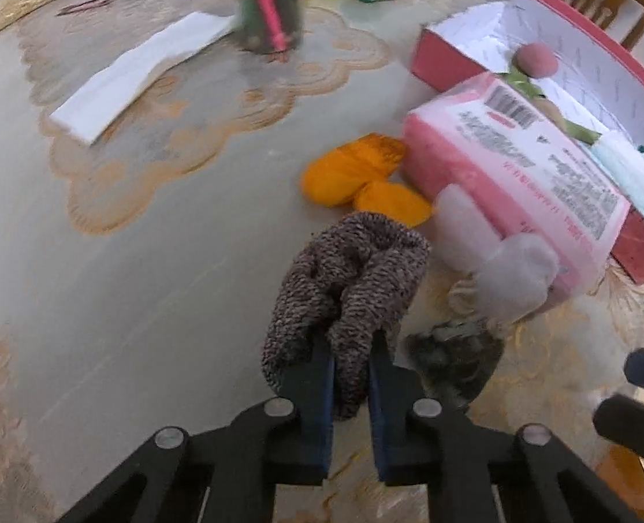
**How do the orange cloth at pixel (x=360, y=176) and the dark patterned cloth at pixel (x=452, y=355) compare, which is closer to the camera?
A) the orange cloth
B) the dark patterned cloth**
B

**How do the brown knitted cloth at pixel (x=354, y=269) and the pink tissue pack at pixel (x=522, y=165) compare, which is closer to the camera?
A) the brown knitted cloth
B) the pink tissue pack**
A

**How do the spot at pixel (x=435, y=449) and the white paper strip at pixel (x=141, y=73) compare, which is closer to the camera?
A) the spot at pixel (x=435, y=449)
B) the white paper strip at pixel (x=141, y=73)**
A

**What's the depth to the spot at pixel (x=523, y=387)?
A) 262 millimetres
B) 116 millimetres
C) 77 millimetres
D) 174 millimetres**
D

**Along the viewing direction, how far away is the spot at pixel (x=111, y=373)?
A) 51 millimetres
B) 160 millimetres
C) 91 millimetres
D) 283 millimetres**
B

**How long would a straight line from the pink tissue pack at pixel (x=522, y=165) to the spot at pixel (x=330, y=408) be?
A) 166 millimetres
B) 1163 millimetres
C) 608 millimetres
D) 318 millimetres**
A

